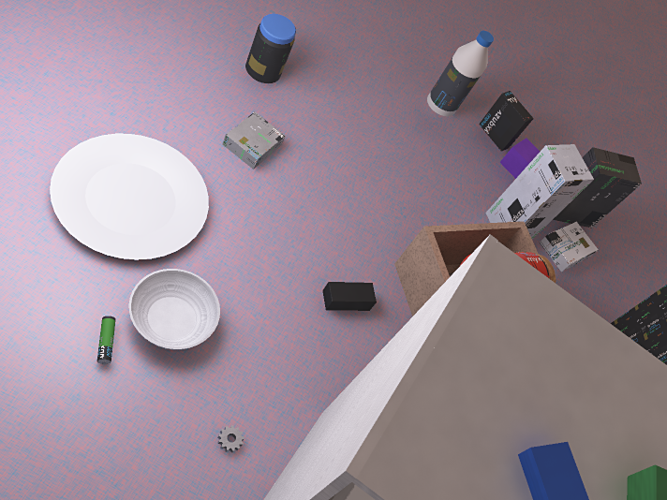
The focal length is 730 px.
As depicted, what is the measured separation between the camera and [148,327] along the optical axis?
1046 millimetres

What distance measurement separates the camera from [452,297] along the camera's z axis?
629 millimetres

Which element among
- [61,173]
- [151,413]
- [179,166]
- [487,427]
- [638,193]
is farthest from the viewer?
[638,193]

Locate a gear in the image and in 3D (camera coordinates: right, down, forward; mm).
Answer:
[228,444], at (-143, 263, 993)

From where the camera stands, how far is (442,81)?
1.460 metres

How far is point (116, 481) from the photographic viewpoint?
930 mm

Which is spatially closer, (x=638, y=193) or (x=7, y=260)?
(x=7, y=260)

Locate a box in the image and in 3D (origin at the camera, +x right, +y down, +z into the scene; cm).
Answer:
(542, 188), at (36.0, -10.6, 125.5)

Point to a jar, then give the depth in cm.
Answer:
[271, 48], 130.6 cm

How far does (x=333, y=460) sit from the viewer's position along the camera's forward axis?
60.8 centimetres

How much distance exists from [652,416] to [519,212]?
715 millimetres

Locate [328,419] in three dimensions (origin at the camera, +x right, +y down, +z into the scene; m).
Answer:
(-0.006, 0.211, 0.916)

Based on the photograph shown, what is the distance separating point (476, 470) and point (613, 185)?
958 millimetres

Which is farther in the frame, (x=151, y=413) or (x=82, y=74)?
(x=82, y=74)

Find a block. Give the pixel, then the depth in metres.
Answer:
[659, 499], 0.550 metres

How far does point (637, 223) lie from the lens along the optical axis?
1.540 m

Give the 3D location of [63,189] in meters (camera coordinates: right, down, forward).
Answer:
(-0.406, -0.091, 1.108)

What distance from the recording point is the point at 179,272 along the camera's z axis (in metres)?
1.076

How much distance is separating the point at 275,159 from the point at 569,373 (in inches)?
30.72

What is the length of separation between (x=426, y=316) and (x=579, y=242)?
805mm

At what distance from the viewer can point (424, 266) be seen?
117.3cm
